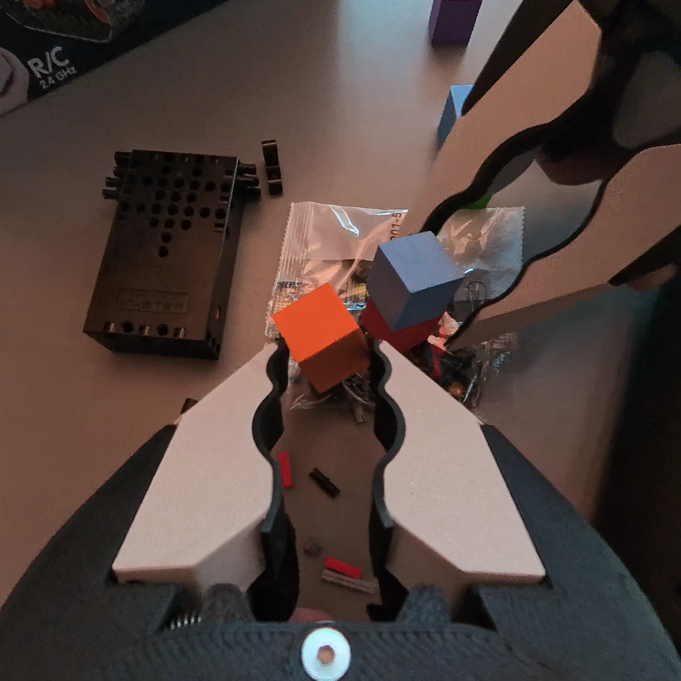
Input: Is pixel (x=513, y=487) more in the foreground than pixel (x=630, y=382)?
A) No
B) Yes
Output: B
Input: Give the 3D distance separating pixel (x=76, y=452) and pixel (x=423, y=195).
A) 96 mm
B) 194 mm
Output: B
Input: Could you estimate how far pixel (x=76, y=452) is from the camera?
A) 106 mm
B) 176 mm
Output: B
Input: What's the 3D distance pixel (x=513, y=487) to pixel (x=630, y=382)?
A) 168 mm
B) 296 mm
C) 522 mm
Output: A
